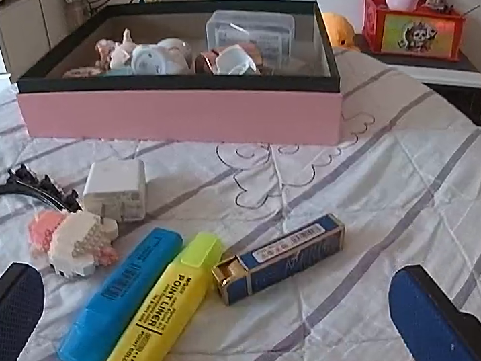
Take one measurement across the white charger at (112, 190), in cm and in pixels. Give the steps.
Physical span ≈ 4.3 cm
Edge pixels: (82, 190), (146, 190)
Span in pixels = 146 − 82 = 64 px
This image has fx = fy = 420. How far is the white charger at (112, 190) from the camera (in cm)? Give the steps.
Distance from the camera = focal length × physical span ÷ span in pixels = 420 × 4.3 ÷ 64 = 28.2 cm
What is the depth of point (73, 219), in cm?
24.1
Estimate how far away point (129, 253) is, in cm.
24.7
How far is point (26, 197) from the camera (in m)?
0.295
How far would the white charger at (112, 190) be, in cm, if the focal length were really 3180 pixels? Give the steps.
Distance from the camera = focal length × physical span ÷ span in pixels = 3180 × 4.3 ÷ 64 = 213.7 cm
